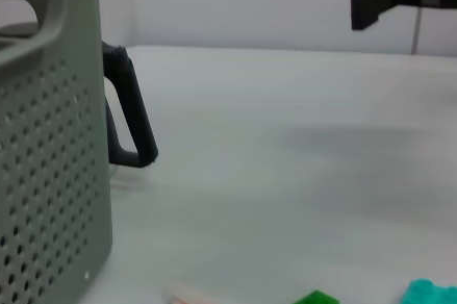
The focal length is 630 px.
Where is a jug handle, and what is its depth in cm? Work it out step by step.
Pixel: (128, 107)
Opposite edges: (126, 50), (134, 167)
Span in the image = √((134 − 126)² + (167 − 50)²) = 117 px
Physical span ≈ 8.9 cm
Depth = focal length × physical span ÷ span in the image = 630 × 8.9 ÷ 117 = 47.9 cm
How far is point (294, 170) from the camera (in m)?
0.522
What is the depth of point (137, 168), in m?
0.546
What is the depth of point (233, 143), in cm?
58.3
